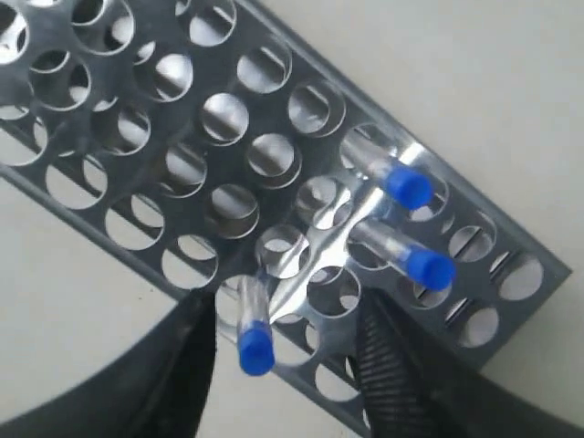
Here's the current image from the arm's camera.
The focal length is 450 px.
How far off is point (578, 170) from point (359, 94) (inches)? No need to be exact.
Around 7 inches.
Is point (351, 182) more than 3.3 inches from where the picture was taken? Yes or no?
Yes
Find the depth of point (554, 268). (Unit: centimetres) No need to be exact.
Point (554, 268) sits about 18 centimetres away.
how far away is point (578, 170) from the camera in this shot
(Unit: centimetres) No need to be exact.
Approximately 27 centimetres.
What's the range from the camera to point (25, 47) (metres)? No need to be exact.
The camera is 0.16 metres from point (25, 47).
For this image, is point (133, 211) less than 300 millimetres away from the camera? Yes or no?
Yes
